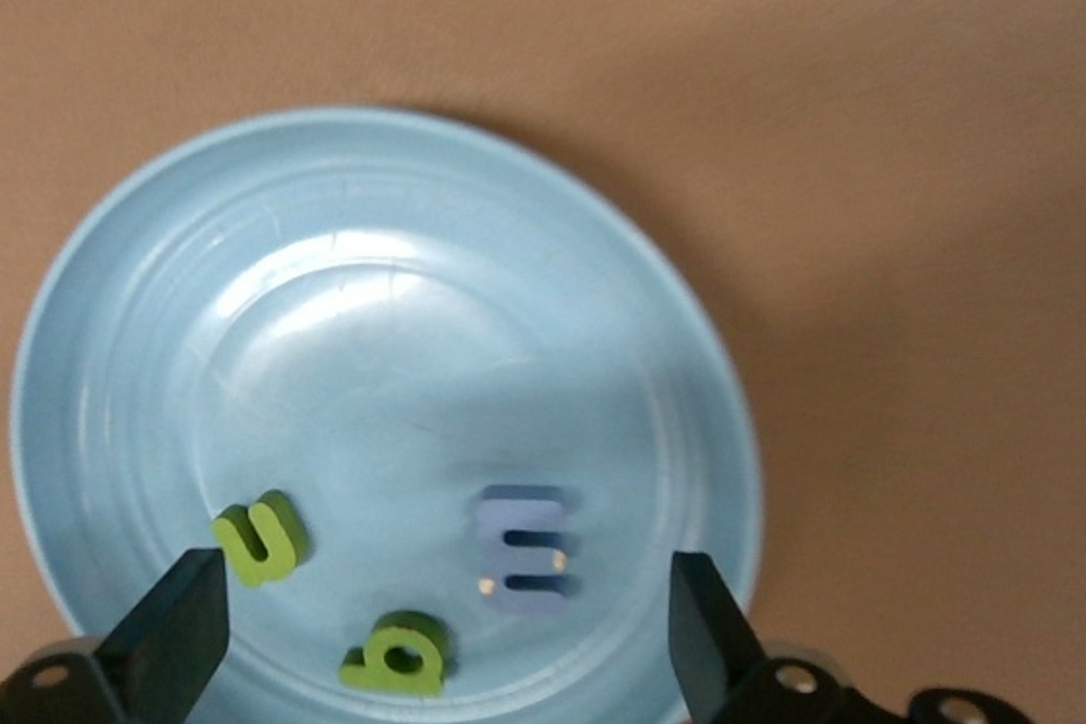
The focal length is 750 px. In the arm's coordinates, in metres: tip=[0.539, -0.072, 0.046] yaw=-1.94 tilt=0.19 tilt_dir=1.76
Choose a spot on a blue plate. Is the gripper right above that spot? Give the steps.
Blue plate: at (375, 315)
Going straight down, the gripper lands at: (482, 506)
Offset right in the image ≈ -0.029 m
Offset up in the image ≈ 0.052 m
Image right, in the arm's axes = (cos(yaw), sin(yaw)) = (cos(-1.94), sin(-1.94)) = (-0.361, -0.933)
Image up, in the arm's axes = (-sin(yaw), cos(yaw)) = (0.933, -0.361)
Move = offset right · image right + offset up · image up = -0.029 · (-0.361, -0.933) + 0.052 · (0.933, -0.361) = (0.059, 0.008) m
Goal = tip + move = (0.539, -0.072) + (0.059, 0.008) = (0.598, -0.064) m
Distance to move = √(0.059² + 0.008²) = 0.060 m
Lined up (within 0.02 m)? 0.060 ≥ 0.02, so no
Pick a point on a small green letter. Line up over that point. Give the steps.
Small green letter: at (400, 658)
Going straight down, the gripper lands at: (482, 506)
Offset right in the image ≈ -0.027 m
Offset up in the image ≈ -0.053 m
Image right, in the arm's axes = (cos(yaw), sin(yaw)) = (cos(-1.94), sin(-1.94)) = (-0.361, -0.933)
Image up, in the arm's axes = (-sin(yaw), cos(yaw)) = (0.933, -0.361)
Move = offset right · image right + offset up · image up = -0.027 · (-0.361, -0.933) + (-0.053) · (0.933, -0.361) = (-0.040, 0.044) m
Goal = tip + move = (0.539, -0.072) + (-0.040, 0.044) = (0.499, -0.028) m
Distance to move = √((-0.040)² + 0.044²) = 0.059 m
Already lined up (within 0.02 m)? 0.059 ≥ 0.02, so no
